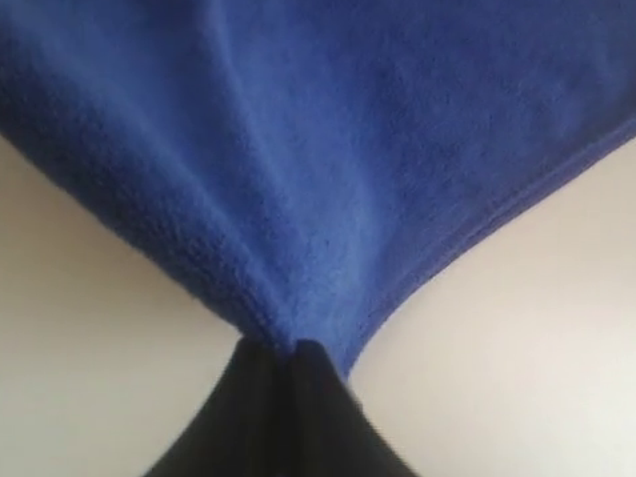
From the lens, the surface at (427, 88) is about 25 centimetres away.
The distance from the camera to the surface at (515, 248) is 27 centimetres.
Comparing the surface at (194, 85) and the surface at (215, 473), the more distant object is the surface at (194, 85).
